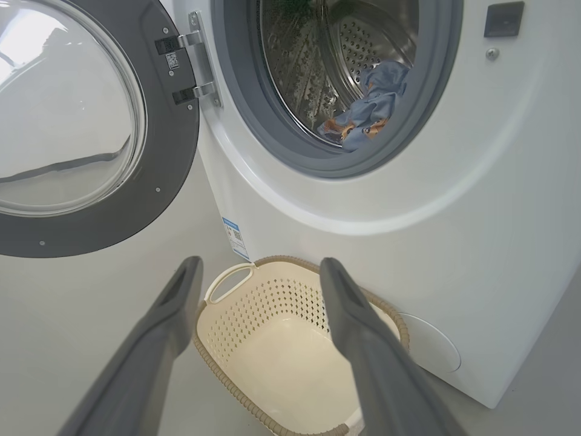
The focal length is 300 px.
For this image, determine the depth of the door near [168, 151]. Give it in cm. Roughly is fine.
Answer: approx. 50cm
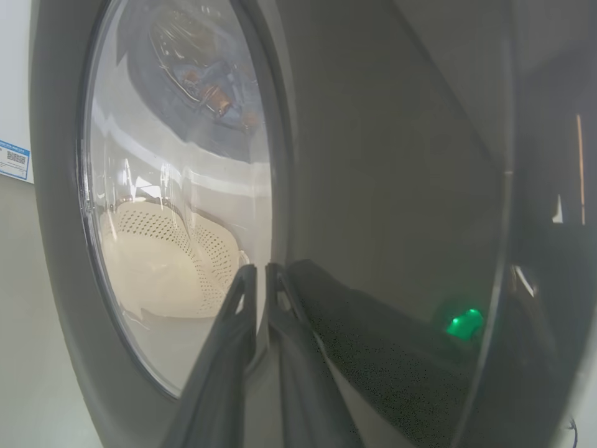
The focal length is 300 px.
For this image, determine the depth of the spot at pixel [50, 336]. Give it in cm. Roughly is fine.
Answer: approx. 49cm
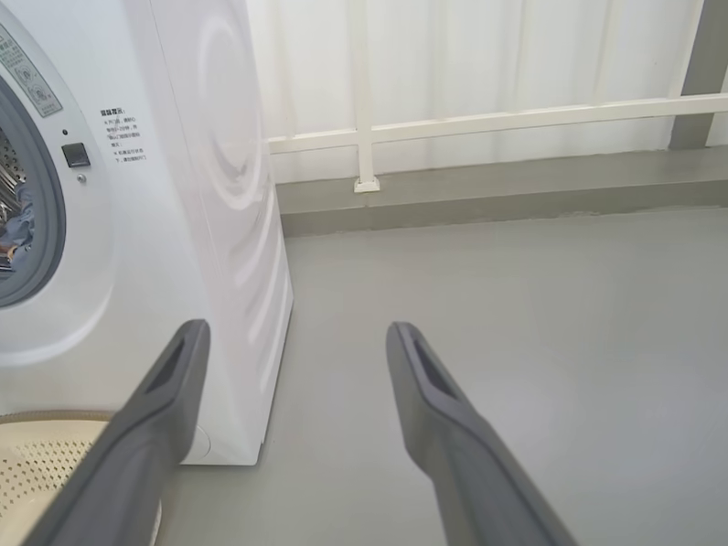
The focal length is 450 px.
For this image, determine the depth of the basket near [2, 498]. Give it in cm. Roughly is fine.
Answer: approx. 54cm
